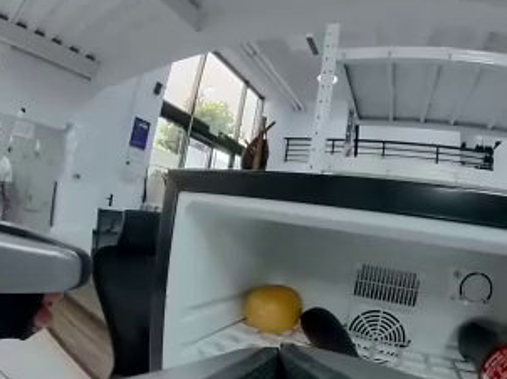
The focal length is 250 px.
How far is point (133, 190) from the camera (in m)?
3.425
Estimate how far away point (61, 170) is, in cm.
227.1
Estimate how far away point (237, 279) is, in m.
0.309
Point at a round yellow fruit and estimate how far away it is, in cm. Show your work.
Location: (272, 307)
Edge pixels: (245, 309), (301, 309)
Apparent span = 301 - 245 = 56 px
Physical span ≈ 6.7 cm
Depth = focal length * physical span / apparent span = 250 * 6.7 / 56 = 29.9 cm
